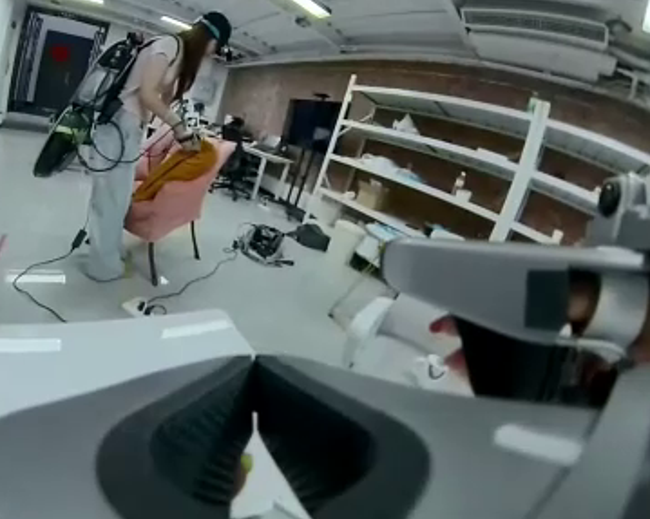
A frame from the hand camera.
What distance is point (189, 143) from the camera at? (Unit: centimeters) It's about 110.5 cm away.
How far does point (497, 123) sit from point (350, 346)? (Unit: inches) Roughly 103.8 in in a straight line.
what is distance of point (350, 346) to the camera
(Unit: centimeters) About 88.6 cm.
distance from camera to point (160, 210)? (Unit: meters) Depth: 1.203 m.
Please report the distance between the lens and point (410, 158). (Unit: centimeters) About 309.1 cm from the camera.
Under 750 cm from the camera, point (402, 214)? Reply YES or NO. YES.
